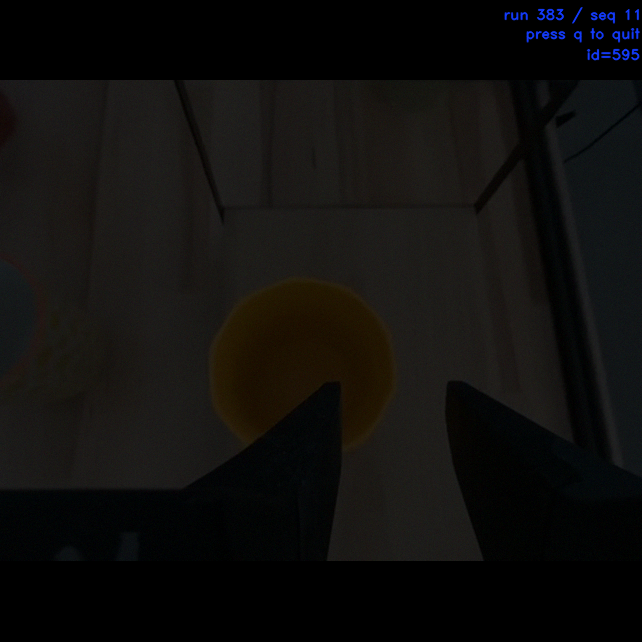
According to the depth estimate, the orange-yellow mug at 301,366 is 30.1 centimeters from the camera.
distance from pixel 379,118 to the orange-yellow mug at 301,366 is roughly 26.4 centimeters
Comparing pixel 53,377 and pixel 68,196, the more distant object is pixel 68,196.
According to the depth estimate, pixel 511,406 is 34.7 centimeters from the camera.
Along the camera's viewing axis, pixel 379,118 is 41.7 centimeters out.
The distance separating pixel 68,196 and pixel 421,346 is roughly 31.8 centimeters.
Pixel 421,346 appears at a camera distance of 31.1 centimeters.
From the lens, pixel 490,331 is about 31.5 centimeters away.
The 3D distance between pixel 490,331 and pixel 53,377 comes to 29.0 centimeters.
